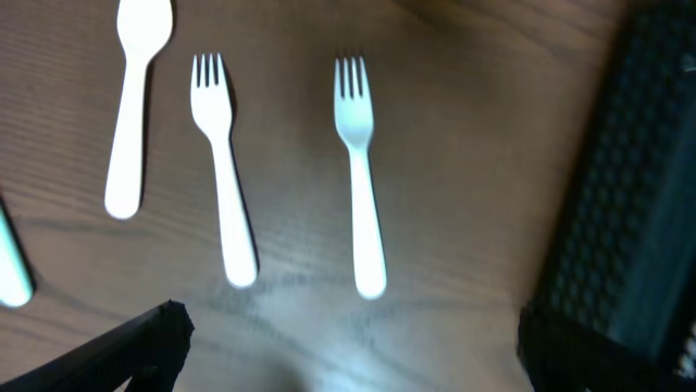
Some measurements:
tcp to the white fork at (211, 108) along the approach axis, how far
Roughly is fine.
16 cm.
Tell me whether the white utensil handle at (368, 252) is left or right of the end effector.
Right.
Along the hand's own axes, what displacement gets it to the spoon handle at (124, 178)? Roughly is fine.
Left: 15 cm, down: 2 cm and forward: 15 cm.
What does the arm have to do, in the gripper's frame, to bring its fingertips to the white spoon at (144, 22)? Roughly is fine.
Left: 13 cm, up: 7 cm and forward: 18 cm.
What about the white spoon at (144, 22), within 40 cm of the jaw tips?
Yes.
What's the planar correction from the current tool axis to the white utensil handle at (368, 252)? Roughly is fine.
Right: 1 cm and down: 7 cm.
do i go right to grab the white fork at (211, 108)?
No.
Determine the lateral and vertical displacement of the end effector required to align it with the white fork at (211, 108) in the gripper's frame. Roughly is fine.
Left: 9 cm and up: 2 cm.
